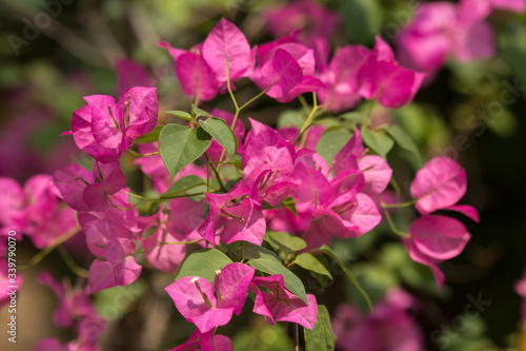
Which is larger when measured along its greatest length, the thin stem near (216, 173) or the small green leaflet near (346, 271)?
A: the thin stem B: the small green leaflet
B
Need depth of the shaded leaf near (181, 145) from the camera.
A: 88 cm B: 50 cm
B
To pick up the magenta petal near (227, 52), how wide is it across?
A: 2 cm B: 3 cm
B
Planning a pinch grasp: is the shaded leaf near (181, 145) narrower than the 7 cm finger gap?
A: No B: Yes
B
